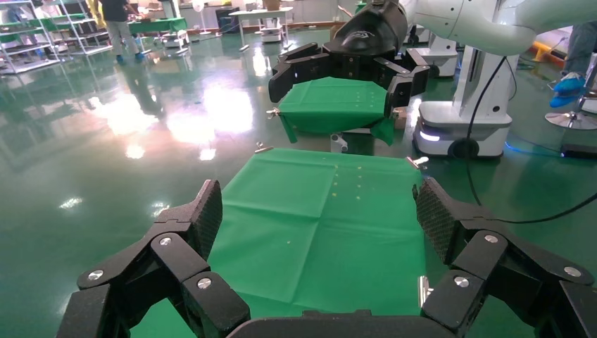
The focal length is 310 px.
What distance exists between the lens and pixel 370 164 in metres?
1.059

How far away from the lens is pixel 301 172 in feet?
3.374

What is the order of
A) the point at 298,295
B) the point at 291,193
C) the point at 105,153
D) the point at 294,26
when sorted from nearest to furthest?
the point at 298,295, the point at 291,193, the point at 105,153, the point at 294,26

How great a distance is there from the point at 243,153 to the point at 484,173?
1791 millimetres

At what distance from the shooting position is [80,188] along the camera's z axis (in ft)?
7.173

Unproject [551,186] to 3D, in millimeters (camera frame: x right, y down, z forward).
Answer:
(1550, 87, 1864)

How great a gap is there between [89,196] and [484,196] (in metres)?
2.566

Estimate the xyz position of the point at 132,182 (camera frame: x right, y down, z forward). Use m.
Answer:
(-1.227, 0.073, 2.236)

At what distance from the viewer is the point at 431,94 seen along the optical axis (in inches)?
140.59

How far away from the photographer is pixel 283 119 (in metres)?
1.545

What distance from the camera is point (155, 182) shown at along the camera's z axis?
2.244 metres

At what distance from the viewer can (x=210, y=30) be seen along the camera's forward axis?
7.109m

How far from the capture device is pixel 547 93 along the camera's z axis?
3.271 meters

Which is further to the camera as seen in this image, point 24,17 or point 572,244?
point 24,17

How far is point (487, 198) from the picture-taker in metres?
1.788

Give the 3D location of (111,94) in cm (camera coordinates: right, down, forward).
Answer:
(-239.1, -99.6, 387.3)

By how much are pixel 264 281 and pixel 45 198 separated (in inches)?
86.27

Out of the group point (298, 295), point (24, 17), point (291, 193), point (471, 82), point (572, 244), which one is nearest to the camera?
point (298, 295)

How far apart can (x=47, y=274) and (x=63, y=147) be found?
5.218 feet

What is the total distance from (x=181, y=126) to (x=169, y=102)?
2.473 feet

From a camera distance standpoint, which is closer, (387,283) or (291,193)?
(387,283)

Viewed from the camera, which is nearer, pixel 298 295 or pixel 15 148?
pixel 298 295

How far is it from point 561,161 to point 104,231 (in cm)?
303.3
